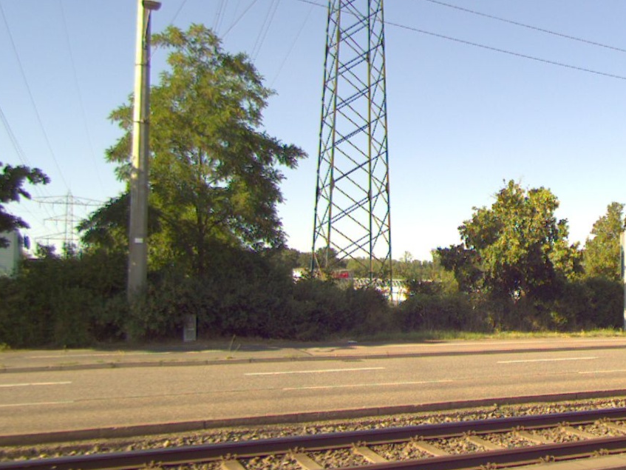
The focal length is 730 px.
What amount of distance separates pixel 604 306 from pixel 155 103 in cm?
1814

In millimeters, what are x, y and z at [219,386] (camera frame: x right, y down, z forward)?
(-1380, 2249, 11688)

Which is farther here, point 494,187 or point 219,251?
point 494,187

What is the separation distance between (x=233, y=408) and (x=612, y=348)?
12327mm

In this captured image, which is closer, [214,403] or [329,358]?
[214,403]

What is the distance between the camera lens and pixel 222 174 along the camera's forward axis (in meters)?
23.8

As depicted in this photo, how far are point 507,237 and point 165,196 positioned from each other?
11651 millimetres

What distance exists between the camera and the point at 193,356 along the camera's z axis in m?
18.0

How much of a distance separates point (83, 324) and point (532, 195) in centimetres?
1545

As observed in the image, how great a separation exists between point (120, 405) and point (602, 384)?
6.48 meters

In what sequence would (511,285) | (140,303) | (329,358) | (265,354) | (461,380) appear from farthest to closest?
(511,285) > (140,303) > (265,354) > (329,358) > (461,380)

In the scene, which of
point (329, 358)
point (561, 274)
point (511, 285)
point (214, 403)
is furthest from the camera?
point (511, 285)

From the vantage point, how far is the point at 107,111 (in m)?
26.2

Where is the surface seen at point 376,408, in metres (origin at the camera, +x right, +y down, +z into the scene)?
(0.76, 2.01, 8.75)

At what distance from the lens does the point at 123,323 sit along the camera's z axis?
68.0 feet

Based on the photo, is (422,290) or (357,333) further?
(422,290)

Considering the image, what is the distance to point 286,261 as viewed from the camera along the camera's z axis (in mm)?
25018

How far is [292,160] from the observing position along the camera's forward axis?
79.5 feet

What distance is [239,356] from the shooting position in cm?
1832

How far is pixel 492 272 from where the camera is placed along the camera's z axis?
2738 cm

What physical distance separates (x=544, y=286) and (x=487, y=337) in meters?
6.99

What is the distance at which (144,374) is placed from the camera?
553 inches

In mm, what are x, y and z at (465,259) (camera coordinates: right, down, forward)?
(5691, 865, 26754)
